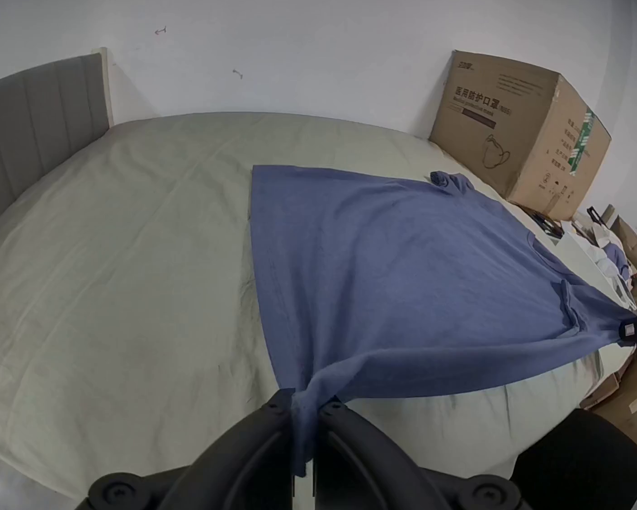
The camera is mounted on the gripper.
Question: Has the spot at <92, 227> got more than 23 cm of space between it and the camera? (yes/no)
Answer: Yes.

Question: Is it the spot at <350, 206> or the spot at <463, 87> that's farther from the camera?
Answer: The spot at <463, 87>.

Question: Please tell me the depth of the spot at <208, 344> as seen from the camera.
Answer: 20.7 cm.

